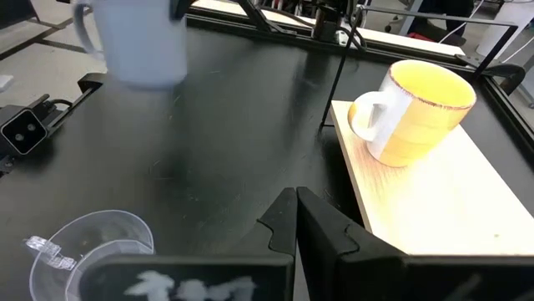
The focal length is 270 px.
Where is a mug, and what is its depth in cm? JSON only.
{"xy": [423, 99], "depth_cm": 25.5}
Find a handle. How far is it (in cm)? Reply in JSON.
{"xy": [373, 99], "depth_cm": 29.5}
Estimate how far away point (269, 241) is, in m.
0.063
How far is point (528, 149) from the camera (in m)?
0.464
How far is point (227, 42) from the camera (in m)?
0.594
